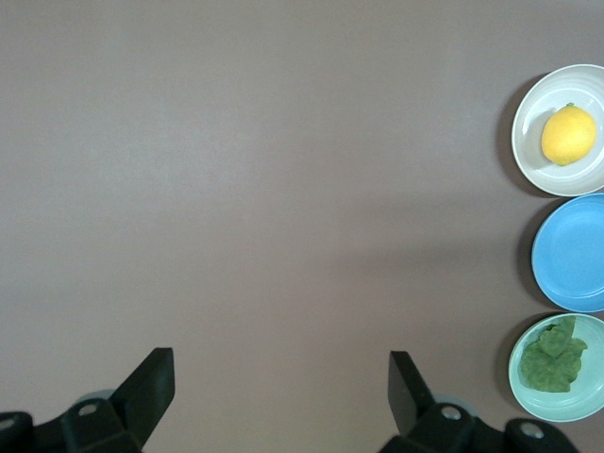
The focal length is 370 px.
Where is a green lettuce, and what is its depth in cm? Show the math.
Pixel: (550, 360)
Opposite edges: (541, 390), (566, 316)
Span in the image = sqrt((566 - 541)^2 + (390 - 316)^2) = 78 px
Real span: about 13.8 cm
Distance from the camera = focal length * real span / span in the image = 370 * 13.8 / 78 = 65.5 cm
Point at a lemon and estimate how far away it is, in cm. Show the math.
Pixel: (569, 132)
Opposite edges: (550, 117), (586, 154)
Span in the image = sqrt((586 - 550)^2 + (154 - 117)^2) = 52 px
Real span: about 7.4 cm
Distance from the camera = focal length * real span / span in the image = 370 * 7.4 / 52 = 52.7 cm
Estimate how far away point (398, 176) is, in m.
0.589
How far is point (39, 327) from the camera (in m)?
0.617
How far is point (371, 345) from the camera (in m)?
0.630
